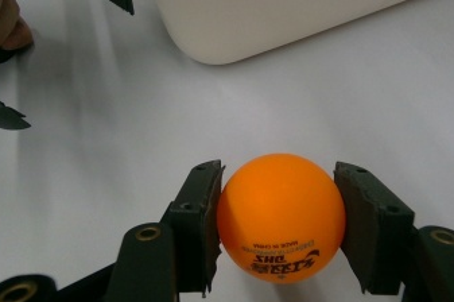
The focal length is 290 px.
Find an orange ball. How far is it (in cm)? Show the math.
Location: (282, 217)
Edges: (236, 263), (325, 173)
Size in the image = √((325 - 236)² + (263 - 173)²) = 127 px
Actual size ≈ 3.5 cm
Depth = focal length · actual size / size in the image = 290 · 3.5 / 127 = 8.0 cm
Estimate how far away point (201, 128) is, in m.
0.176
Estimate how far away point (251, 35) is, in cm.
17.3
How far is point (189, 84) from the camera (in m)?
0.193
